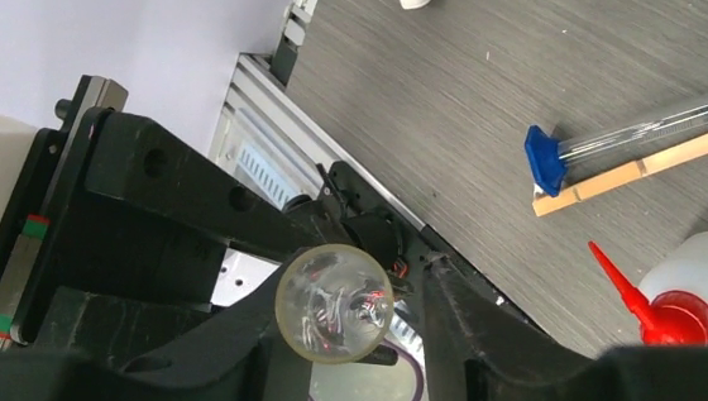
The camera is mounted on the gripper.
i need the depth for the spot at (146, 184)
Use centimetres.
14.3 centimetres
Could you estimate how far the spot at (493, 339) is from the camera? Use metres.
0.080 metres
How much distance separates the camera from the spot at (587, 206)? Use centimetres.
42.6 centimetres
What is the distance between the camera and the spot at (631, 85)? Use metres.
0.389 metres
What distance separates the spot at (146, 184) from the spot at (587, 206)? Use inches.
14.6 inches
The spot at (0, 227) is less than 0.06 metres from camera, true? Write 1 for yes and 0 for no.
0
